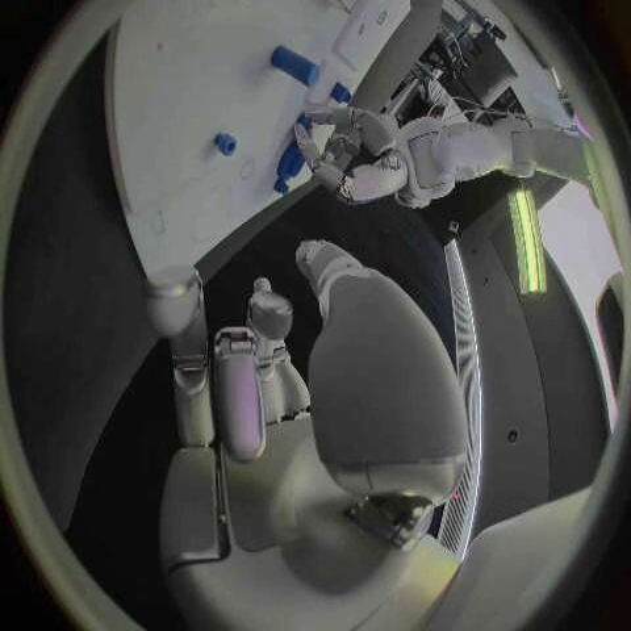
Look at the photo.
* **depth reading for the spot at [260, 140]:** 6 in
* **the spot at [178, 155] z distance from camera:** 3 in
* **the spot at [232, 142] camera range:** 4 in
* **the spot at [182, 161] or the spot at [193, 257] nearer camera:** the spot at [182, 161]
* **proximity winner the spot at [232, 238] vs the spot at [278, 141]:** the spot at [278, 141]
